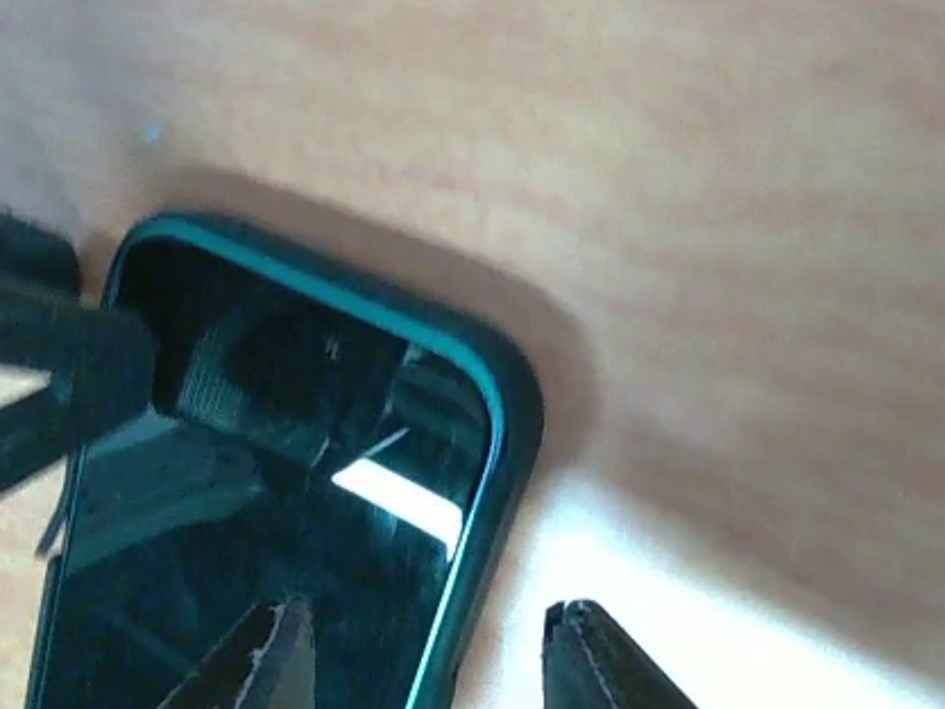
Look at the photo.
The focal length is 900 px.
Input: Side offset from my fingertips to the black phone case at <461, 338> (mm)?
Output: right: 4 mm
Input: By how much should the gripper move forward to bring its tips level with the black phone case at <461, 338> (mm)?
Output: ~36 mm
